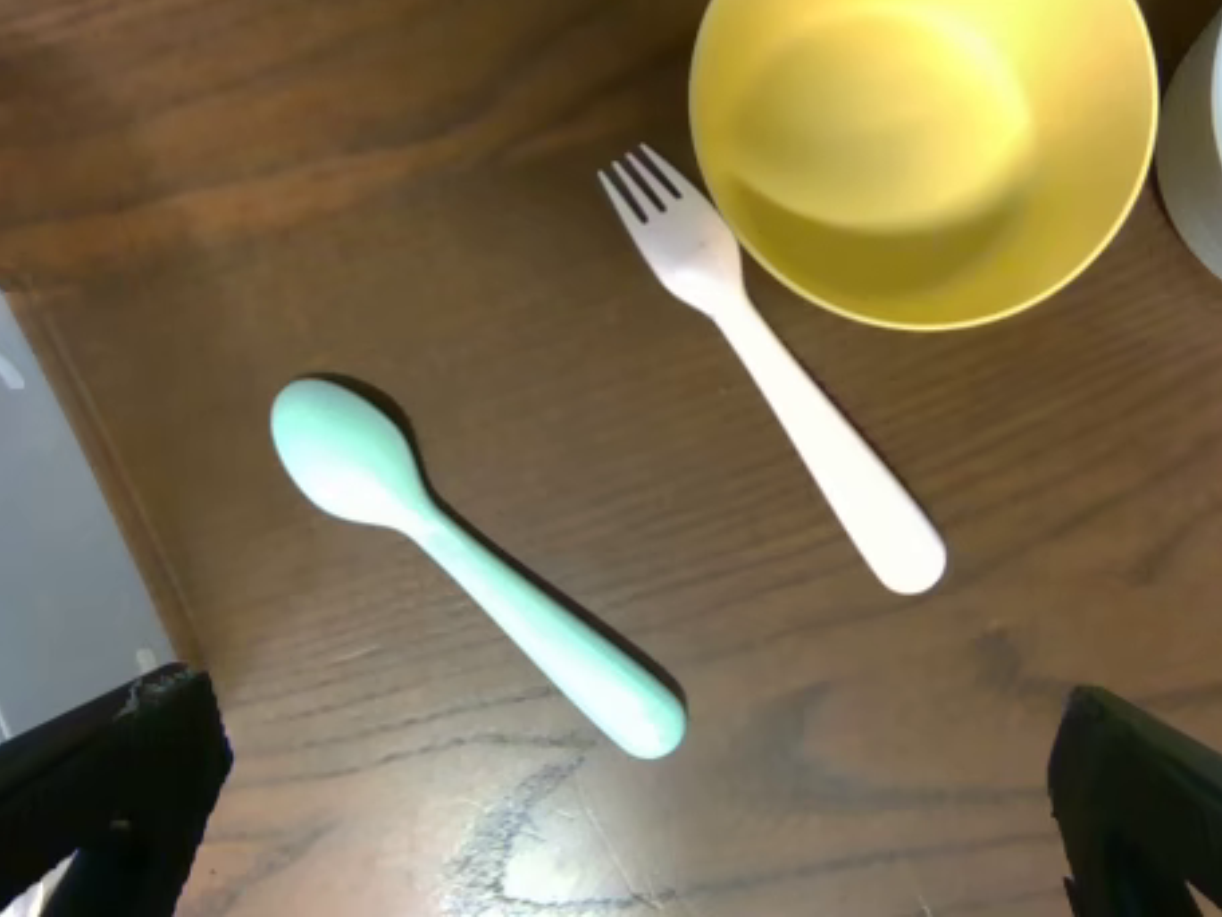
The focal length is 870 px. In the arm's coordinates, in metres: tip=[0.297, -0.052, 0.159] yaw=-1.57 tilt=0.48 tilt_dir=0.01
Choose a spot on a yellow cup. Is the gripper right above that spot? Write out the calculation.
Yellow cup: at (928, 81)
Going straight down, the gripper lands at: (630, 573)
Offset right in the picture: about 0.090 m
Offset up in the picture: about 0.150 m
Picture right, in the arm's axes = (cos(yaw), sin(yaw)) = (cos(-1.57), sin(-1.57)) = (0.001, -1.000)
Picture up, in the arm's axes = (-sin(yaw), cos(yaw)) = (1.000, 0.001)
Move = offset right * picture right + offset up * picture up = 0.090 * (0.001, -1.000) + 0.150 * (1.000, 0.001) = (0.150, -0.090) m
Target = tip + move = (0.297, -0.052) + (0.150, -0.090) = (0.447, -0.142) m
Distance to move = sqrt(0.150^2 + (-0.090)^2) = 0.175 m
Lined up (within 0.02 m)? 0.175 >= 0.02, so no
